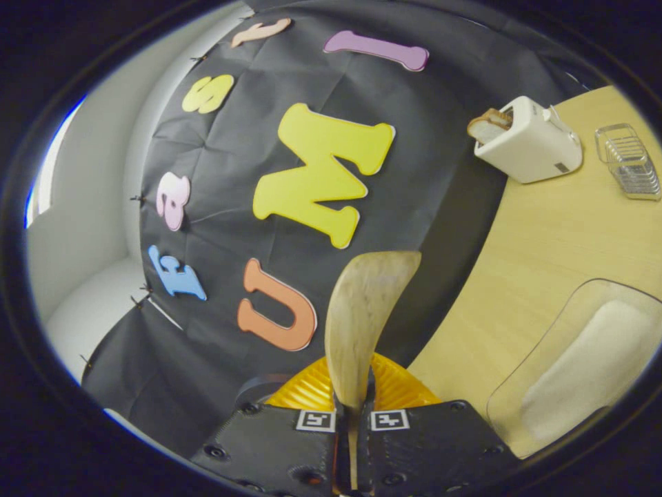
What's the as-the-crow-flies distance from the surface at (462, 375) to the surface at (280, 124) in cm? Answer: 83.5 cm
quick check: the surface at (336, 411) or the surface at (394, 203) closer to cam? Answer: the surface at (336, 411)
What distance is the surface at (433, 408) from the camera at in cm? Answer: 5.9 cm
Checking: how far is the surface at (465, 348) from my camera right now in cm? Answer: 41.5 cm
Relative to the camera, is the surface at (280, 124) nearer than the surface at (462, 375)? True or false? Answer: false
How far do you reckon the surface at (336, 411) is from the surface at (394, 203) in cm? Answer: 52.5 cm
